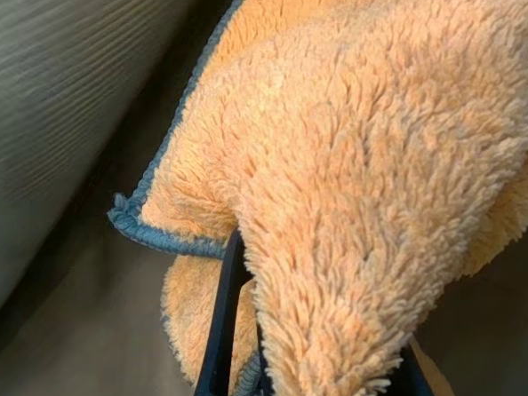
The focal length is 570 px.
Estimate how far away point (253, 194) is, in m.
0.091
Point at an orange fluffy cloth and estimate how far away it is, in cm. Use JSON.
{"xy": [409, 56], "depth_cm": 8.8}
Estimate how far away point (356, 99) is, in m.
0.088
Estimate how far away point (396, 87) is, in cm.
8.7
